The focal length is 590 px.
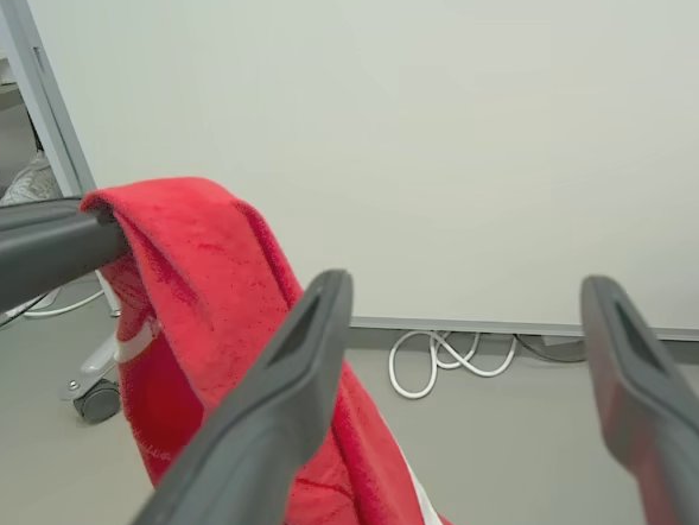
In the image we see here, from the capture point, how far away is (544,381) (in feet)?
2.682

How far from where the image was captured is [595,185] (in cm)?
68.0

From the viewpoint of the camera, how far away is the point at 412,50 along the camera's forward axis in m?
0.680

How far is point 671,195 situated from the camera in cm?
65.2

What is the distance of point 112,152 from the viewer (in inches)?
35.91

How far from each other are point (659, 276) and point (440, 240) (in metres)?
0.301

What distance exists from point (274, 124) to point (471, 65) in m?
0.275

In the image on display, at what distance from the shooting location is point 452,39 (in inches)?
25.86

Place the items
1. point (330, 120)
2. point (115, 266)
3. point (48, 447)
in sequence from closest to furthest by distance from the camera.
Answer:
point (115, 266) → point (330, 120) → point (48, 447)

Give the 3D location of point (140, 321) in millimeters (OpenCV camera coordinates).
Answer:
(-60, 17, 184)

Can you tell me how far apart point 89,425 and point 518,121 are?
75.9 cm

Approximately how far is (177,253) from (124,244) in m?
0.021

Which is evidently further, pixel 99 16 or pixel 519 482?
pixel 99 16

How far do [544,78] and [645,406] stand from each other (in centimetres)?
64.3

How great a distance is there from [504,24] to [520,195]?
0.688ft

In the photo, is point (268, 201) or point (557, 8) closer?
point (557, 8)

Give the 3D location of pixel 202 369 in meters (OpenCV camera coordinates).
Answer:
(-0.037, 0.028, 0.161)

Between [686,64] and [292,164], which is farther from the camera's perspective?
[292,164]

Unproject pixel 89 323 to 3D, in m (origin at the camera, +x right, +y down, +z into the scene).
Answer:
(-0.482, 0.115, 1.207)

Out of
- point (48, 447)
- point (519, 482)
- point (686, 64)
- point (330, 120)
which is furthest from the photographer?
point (48, 447)

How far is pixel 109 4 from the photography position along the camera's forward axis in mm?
792

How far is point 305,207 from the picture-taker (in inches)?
33.31

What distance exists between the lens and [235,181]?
0.861m
